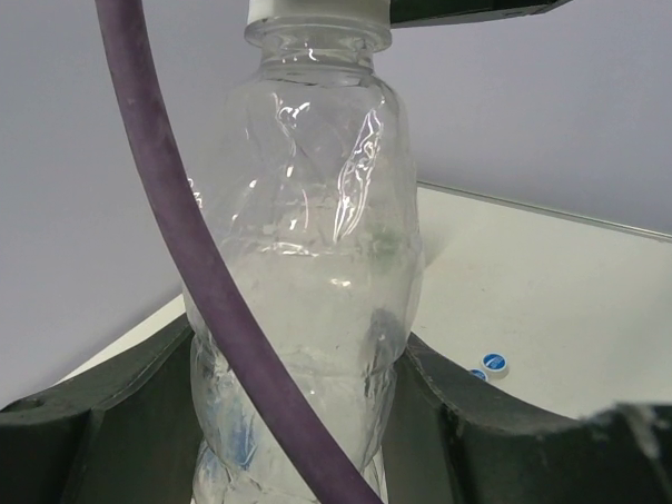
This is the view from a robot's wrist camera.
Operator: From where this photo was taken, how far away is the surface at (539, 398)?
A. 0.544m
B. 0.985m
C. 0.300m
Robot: A. 0.544m
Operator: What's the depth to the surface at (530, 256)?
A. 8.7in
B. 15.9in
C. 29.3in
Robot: C. 29.3in
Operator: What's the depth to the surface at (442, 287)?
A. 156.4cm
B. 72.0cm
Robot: B. 72.0cm
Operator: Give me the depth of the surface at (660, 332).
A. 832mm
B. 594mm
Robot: B. 594mm
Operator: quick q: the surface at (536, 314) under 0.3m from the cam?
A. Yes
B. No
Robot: B. No
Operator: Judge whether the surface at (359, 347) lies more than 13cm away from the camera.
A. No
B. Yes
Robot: A. No
